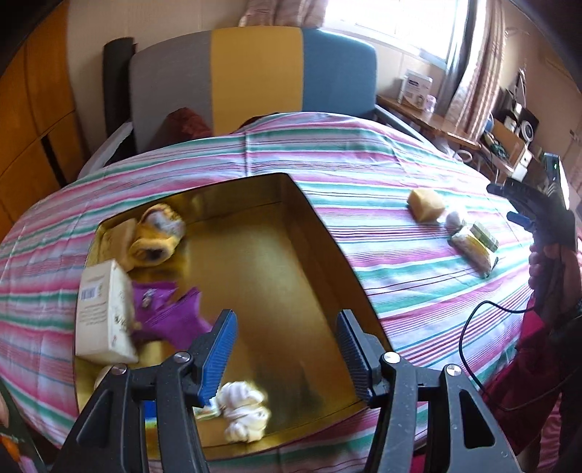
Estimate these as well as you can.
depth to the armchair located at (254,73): 67.7 cm.
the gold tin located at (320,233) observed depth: 23.4 cm.
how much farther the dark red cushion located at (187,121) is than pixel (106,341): 56.2 cm.
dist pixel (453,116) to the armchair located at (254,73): 141.3 cm.
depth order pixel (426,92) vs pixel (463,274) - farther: Pixel (426,92).
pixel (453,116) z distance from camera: 104.0 cm.
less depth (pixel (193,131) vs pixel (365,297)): Pixel (365,297).
